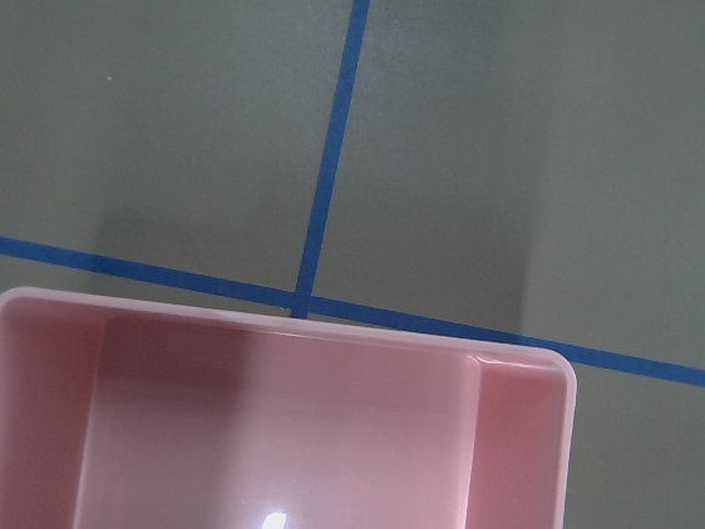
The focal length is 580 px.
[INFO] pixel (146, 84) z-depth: 34.6 cm
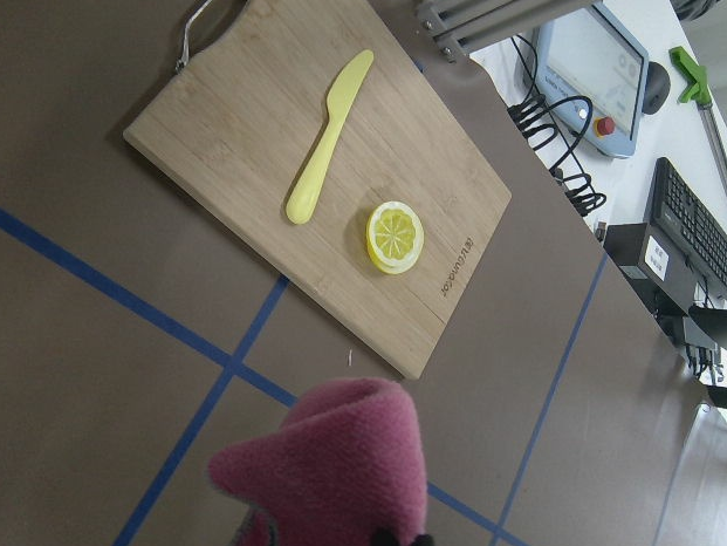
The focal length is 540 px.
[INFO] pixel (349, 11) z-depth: 46.7 cm
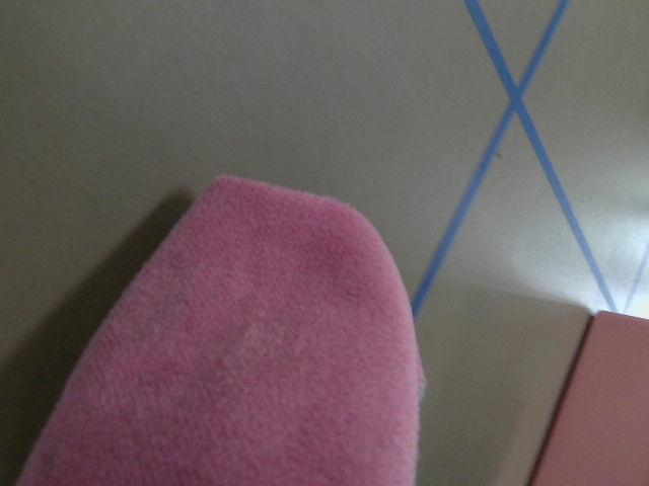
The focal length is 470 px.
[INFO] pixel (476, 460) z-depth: 37.5 cm
